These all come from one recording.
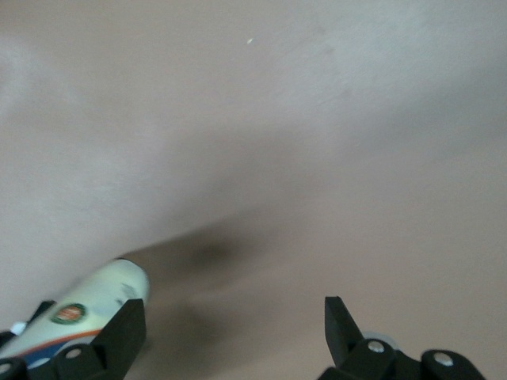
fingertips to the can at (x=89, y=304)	21.0 cm
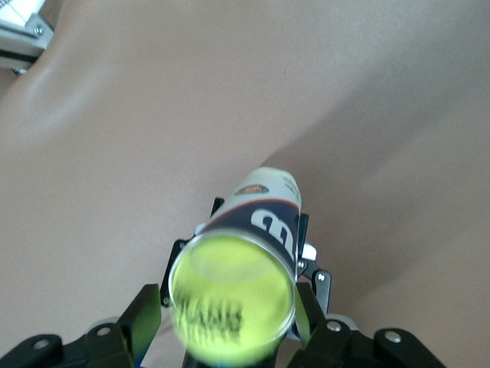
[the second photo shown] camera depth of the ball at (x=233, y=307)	12.9 cm
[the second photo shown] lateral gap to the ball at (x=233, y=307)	right by 0.5 cm
